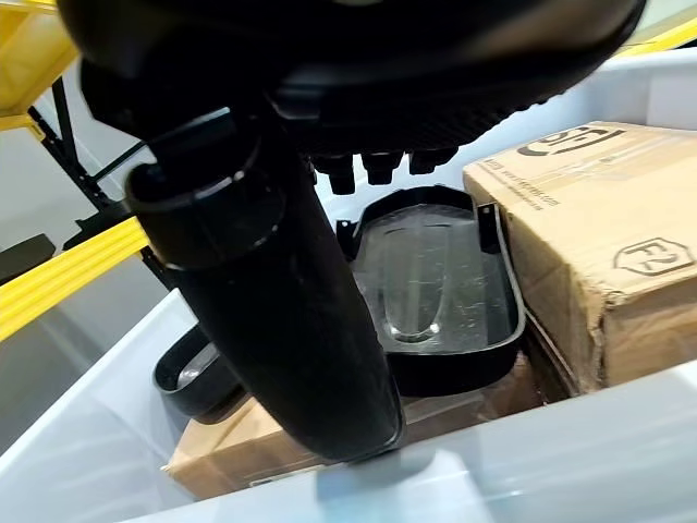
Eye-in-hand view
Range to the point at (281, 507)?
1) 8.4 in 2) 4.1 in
2) 4.1 in
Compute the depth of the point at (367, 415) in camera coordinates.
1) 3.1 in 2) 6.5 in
1) 3.1 in
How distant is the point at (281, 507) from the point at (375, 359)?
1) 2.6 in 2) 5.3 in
1) 2.6 in
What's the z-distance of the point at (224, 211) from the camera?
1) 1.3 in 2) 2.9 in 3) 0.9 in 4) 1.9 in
4) 1.9 in
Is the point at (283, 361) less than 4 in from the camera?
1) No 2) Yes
2) Yes
